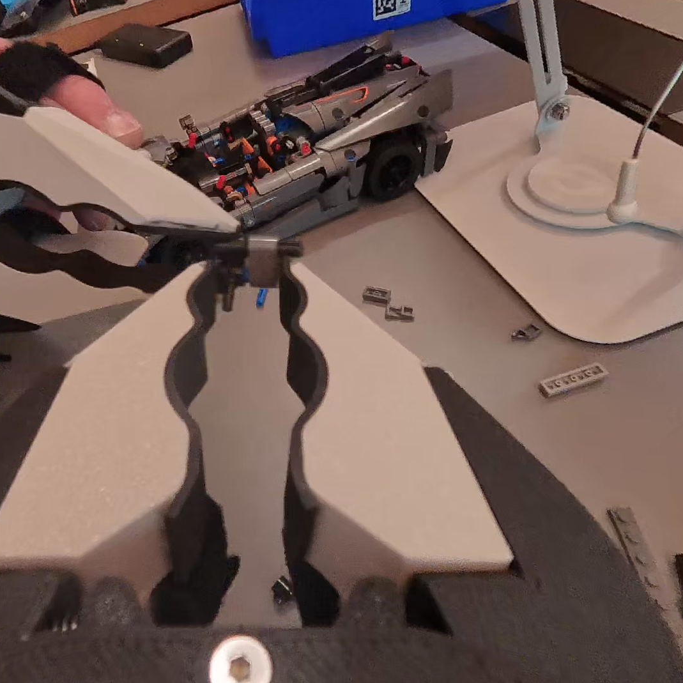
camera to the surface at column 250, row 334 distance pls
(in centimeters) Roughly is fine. It's 32cm away.
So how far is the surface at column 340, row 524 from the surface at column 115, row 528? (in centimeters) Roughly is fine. Approximately 3cm.
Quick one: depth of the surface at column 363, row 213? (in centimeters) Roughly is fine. Roughly 39cm from the viewpoint.
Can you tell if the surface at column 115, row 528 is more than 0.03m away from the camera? yes
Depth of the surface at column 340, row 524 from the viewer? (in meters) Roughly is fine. 0.07m.
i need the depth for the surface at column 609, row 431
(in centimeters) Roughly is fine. Approximately 27cm.
